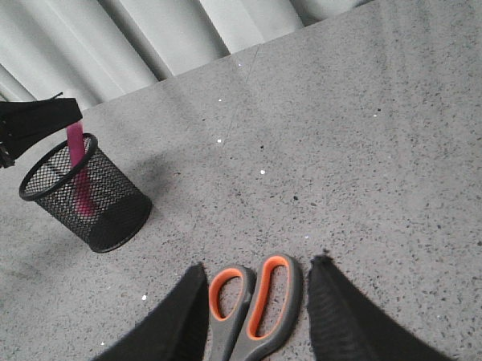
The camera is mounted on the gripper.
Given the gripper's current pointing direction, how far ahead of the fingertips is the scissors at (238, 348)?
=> 111 mm
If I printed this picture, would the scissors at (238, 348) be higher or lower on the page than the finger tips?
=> Lower
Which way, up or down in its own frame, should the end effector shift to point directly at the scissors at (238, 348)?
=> Down
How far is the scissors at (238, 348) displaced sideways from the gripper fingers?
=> Left: 14 mm
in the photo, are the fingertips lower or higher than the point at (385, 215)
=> Lower
